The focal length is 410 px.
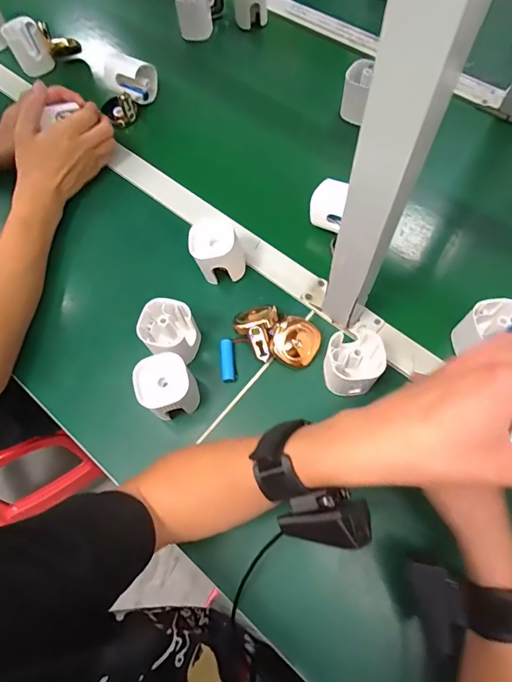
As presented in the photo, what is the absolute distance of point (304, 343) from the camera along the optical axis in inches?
18.13

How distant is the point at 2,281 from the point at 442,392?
49.8cm

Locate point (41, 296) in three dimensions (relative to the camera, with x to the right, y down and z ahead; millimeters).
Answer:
(-279, -58, 530)

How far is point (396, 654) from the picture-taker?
0.378 m

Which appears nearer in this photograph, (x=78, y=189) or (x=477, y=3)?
(x=477, y=3)

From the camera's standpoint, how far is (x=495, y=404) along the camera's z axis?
0.705 ft

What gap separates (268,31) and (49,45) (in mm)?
383

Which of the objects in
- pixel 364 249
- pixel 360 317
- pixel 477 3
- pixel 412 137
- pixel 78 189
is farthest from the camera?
pixel 78 189

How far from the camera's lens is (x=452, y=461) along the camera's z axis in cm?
21.8

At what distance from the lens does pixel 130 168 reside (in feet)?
1.983

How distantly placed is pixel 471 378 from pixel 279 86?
0.785 m

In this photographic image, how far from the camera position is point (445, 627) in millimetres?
322

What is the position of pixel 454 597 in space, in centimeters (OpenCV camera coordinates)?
(15.5, 20.1, 31.9)

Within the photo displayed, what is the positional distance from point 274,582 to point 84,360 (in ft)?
1.109

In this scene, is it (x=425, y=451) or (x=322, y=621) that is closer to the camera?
(x=425, y=451)

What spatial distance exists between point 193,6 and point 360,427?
763mm

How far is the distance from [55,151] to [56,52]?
1.024ft

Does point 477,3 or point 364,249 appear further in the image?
point 364,249

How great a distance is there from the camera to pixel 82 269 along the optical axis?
552 millimetres

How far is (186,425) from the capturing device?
468 millimetres

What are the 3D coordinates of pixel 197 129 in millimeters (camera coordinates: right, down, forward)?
(-113, -409, 786)

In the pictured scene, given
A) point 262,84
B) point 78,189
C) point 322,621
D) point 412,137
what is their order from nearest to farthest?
1. point 412,137
2. point 322,621
3. point 78,189
4. point 262,84

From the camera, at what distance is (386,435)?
238mm
